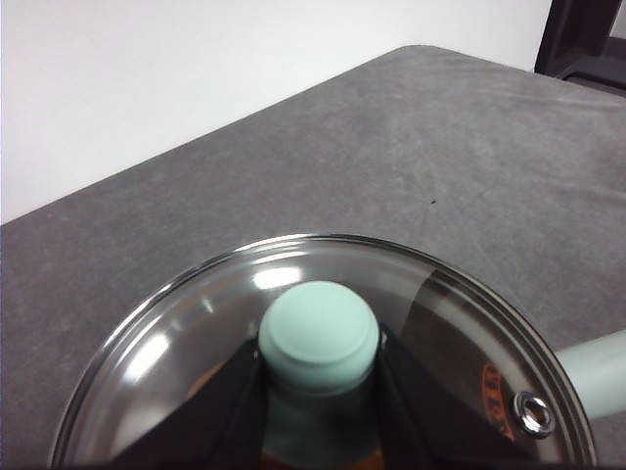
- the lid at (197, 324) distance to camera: 7 in
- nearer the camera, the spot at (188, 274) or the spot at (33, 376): the spot at (188, 274)
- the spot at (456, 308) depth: 7 in
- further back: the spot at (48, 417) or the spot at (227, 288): the spot at (48, 417)
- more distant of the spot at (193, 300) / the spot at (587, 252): the spot at (587, 252)
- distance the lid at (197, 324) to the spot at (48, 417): 7 in
